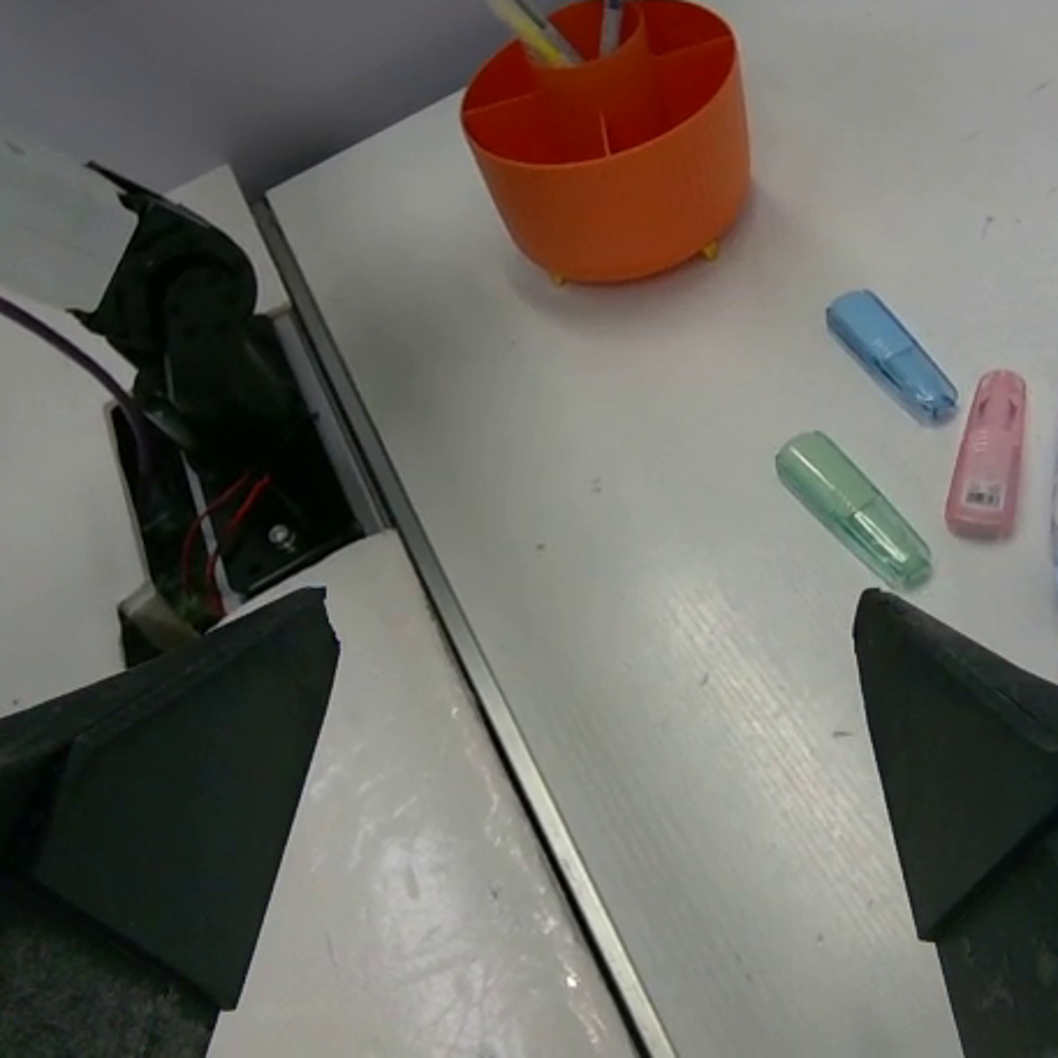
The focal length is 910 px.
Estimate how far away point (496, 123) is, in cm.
48.0
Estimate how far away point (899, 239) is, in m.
0.484
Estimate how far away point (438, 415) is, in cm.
49.2
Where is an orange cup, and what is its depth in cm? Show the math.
Pixel: (614, 160)
Endpoints: (587, 3), (628, 278)
Size in the image = √((628 - 587)² + (278 - 3)²) = 278 px
Actual size ≈ 14.2 cm
Distance = focal length · actual size / size in the image = 910 · 14.2 / 278 = 46.5 cm
